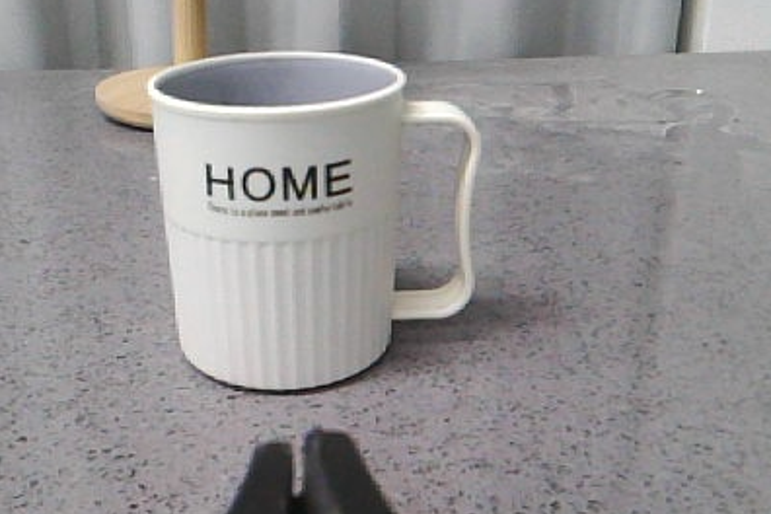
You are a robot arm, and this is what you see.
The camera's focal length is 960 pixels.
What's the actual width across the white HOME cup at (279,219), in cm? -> About 10.3 cm.
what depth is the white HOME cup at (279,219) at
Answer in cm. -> About 28.7 cm.
